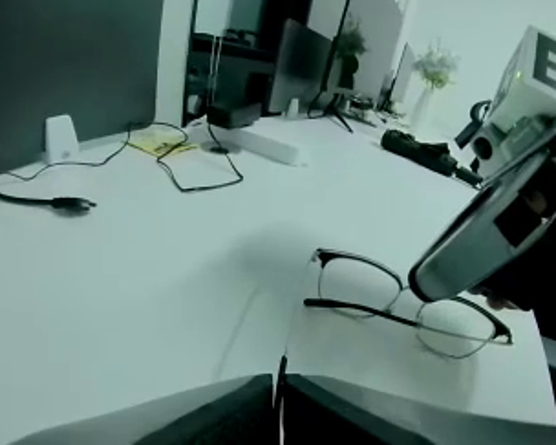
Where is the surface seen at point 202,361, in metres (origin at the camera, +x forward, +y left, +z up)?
(0.145, 0.044, -0.081)

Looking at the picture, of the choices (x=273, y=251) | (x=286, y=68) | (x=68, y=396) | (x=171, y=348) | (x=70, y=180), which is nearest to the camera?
(x=68, y=396)

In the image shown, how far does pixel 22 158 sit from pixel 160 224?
0.225 m

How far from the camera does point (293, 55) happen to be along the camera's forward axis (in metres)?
0.685

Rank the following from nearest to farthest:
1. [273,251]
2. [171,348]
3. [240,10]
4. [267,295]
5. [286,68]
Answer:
[171,348]
[267,295]
[273,251]
[286,68]
[240,10]

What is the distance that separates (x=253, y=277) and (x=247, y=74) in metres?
1.187

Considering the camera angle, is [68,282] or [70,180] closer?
[68,282]

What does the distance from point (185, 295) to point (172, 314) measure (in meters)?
0.018

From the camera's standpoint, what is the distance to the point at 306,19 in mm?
1237

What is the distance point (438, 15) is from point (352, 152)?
2.424 metres

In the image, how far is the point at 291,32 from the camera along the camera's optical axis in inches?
24.71

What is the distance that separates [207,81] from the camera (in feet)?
3.087

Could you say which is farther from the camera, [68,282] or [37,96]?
[37,96]

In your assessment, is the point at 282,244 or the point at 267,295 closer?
the point at 267,295

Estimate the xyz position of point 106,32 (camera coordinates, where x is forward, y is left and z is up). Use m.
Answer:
(0.286, 0.219, 0.250)

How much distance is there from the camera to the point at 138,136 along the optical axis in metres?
0.414

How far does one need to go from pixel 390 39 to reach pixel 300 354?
124.1 cm

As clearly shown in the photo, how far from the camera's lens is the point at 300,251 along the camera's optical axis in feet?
0.835

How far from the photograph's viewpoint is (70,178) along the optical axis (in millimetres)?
278

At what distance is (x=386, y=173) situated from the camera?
0.538 m

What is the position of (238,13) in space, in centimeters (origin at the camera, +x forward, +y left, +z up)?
(112.2, 18.0, 97.7)

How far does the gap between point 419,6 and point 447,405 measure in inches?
114.84

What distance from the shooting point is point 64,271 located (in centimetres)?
17.2
